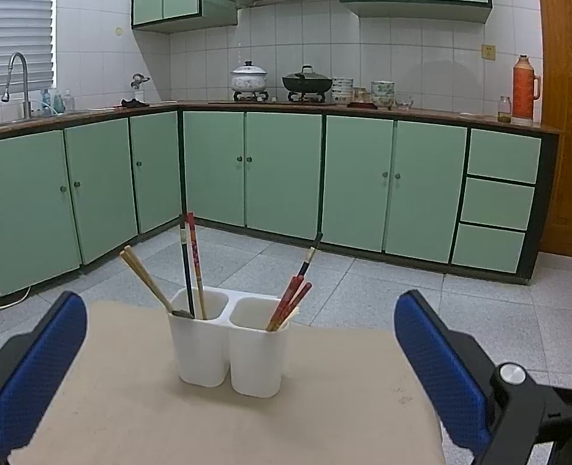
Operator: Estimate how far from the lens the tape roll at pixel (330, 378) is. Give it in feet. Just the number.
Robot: no tape roll in view
Operator: If I drew a straight line from pixel (508, 313) to the beige table at pixel (228, 464), how long would it be (feet)? Just the number.
Robot: 5.1
Operator: Camera distance of pixel (460, 328) (feet)? Just the number.
Robot: 4.6
